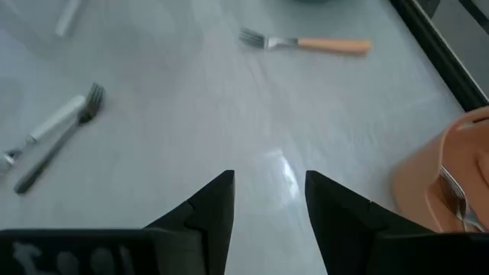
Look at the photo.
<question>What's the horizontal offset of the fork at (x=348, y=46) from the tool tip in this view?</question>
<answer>right: 14.8 cm</answer>
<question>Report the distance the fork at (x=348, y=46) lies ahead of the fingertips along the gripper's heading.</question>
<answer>about 31.1 cm</answer>
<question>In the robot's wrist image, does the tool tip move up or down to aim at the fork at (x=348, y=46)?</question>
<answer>up</answer>
